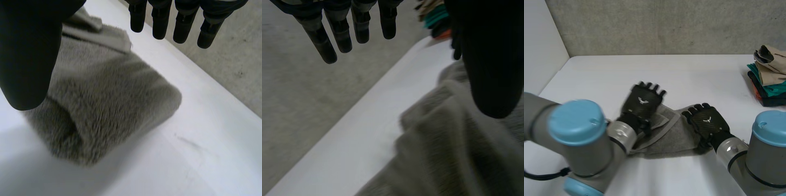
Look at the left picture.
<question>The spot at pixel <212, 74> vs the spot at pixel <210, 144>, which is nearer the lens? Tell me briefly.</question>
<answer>The spot at pixel <210, 144> is closer.</answer>
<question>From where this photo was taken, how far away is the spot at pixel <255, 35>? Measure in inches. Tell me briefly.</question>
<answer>21.8in, roughly.</answer>
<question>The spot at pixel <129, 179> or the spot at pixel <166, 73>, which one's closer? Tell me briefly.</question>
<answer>That would be the spot at pixel <129, 179>.</answer>
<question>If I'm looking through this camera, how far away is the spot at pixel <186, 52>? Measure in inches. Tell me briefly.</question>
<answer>Roughly 27.8in from the viewpoint.</answer>
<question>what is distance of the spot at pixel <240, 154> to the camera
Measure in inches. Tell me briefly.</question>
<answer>Depth: 11.2in.</answer>
